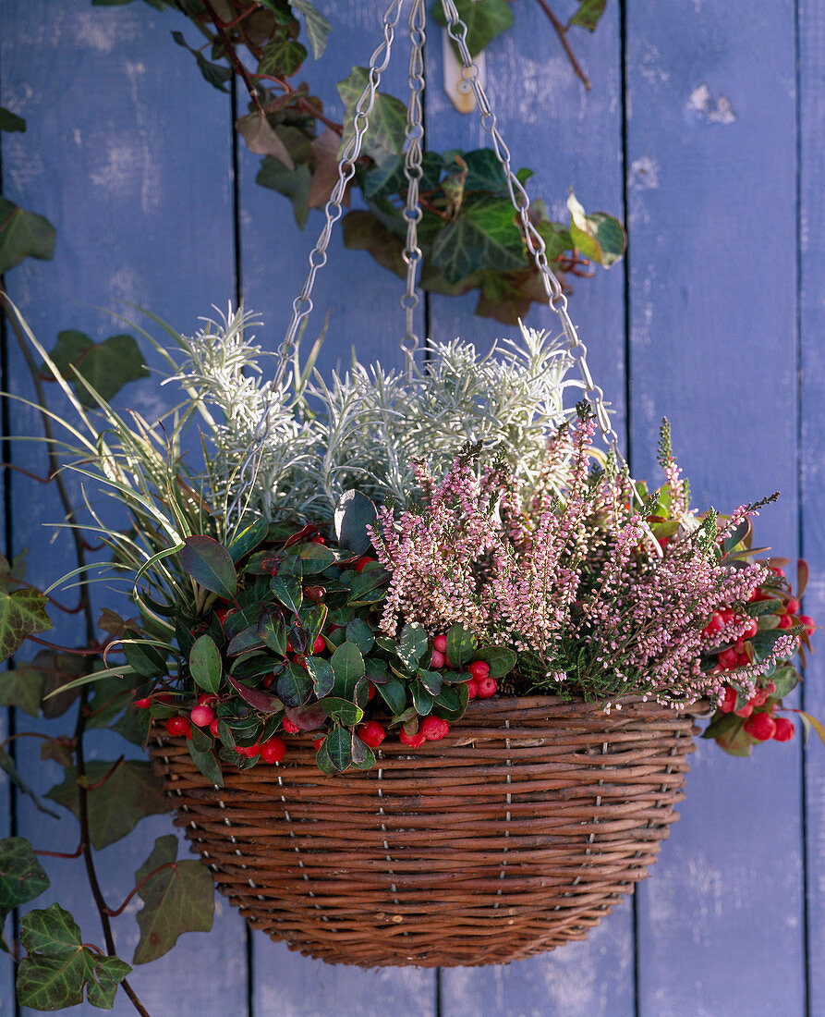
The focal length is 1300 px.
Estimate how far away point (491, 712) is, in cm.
65.5
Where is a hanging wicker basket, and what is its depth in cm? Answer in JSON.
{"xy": [443, 831], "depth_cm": 66.5}
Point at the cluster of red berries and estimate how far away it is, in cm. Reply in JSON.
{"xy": [757, 715], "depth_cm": 78.1}
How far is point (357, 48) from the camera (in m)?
0.976
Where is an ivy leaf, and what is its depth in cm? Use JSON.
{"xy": [172, 900], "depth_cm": 78.7}
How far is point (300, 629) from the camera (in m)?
0.649
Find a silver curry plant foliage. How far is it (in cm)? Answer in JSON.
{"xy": [364, 418], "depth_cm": 78.1}
